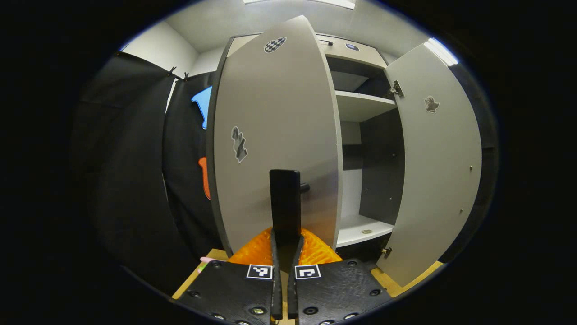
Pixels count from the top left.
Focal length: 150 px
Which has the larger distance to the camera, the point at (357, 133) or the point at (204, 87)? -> point at (204, 87)
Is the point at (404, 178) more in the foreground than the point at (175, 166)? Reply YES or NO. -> YES
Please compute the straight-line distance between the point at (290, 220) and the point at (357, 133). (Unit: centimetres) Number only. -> 55.7
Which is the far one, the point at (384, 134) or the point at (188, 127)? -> point at (188, 127)
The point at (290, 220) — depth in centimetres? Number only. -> 11.4
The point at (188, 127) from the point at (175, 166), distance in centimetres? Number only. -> 27.0
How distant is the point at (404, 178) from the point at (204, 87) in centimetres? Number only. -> 108.9
